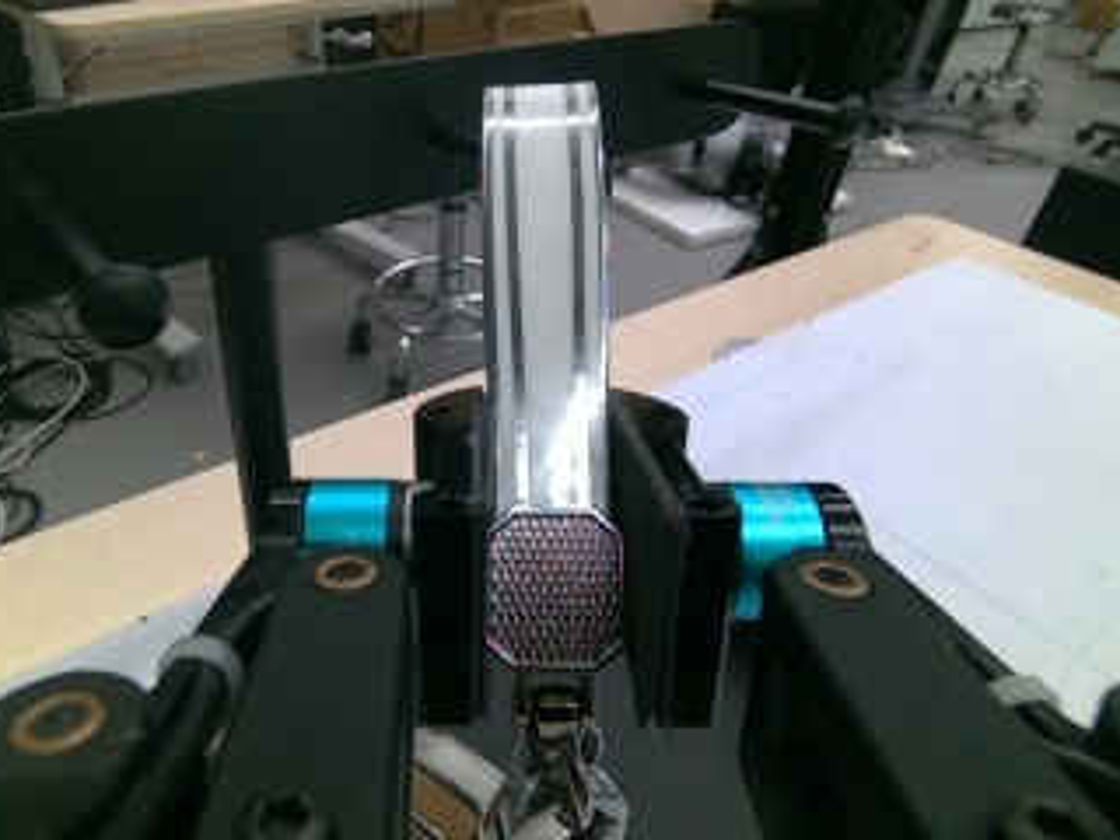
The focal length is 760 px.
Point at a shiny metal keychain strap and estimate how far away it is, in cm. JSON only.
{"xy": [554, 537], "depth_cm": 8.4}
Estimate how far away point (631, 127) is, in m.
0.161
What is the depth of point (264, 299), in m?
0.139
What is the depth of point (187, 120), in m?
0.107
